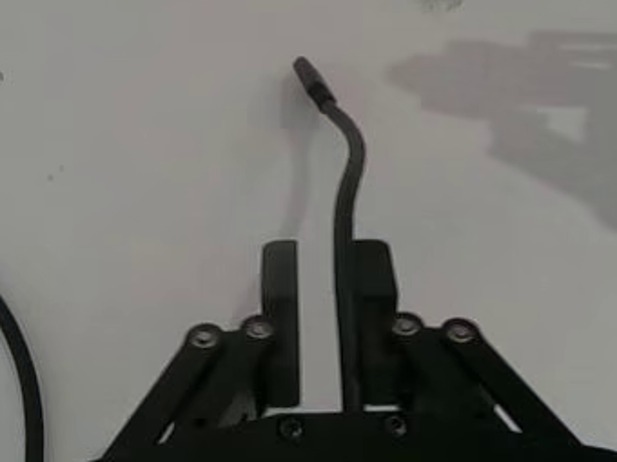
The spot at (296, 229) lies at roughly 25.0 centimetres from the camera.
The z-distance from the camera to the spot at (146, 459) is 10.8 centimetres.
Seen from the camera, the spot at (229, 385) lies at a depth of 13.9 centimetres.
A straight line from the spot at (558, 221) to the spot at (88, 0) would be 23.5 centimetres long.
Looking through the camera, the spot at (88, 0) is about 33.4 centimetres away.
The camera depth at the spot at (558, 221) is 24.3 centimetres.
The actual distance between the spot at (169, 395) and the spot at (146, 459) is close to 2.7 centimetres.
